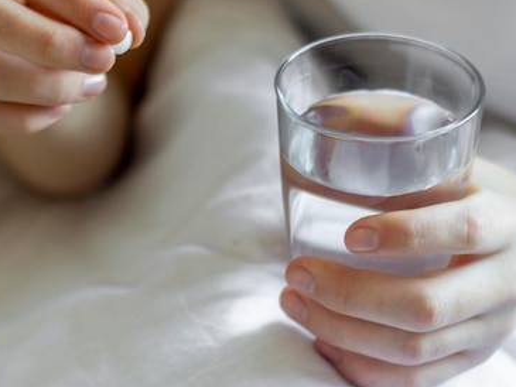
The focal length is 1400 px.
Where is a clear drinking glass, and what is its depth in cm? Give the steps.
Position in the image: (373, 136)
Edges: (300, 254), (427, 43)
Apparent size = √((427 - 300)² + (254 - 43)²) = 246 px
Real size ≈ 9.0 cm
Distance = focal length · real size / apparent size = 1400 · 9.0 / 246 = 51.2 cm
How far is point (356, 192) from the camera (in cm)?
49.0
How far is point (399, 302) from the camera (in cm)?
48.3
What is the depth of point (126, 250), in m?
0.59
